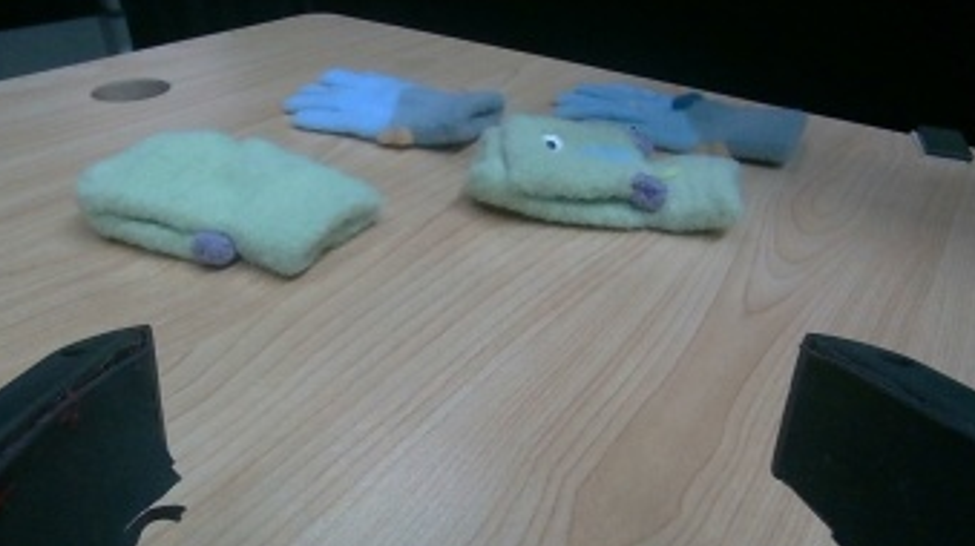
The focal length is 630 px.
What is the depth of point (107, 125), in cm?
35.7
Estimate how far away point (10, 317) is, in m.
0.212
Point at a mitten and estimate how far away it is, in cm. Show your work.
Location: (683, 122)
Opposite edges: (555, 104), (797, 137)
Size in the image = √((797 - 555)² + (137 - 104)²) = 244 px
Actual size ≈ 13.0 cm
Depth = focal length × actual size / size in the image = 630 × 13.0 / 244 = 33.6 cm
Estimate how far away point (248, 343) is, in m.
0.202
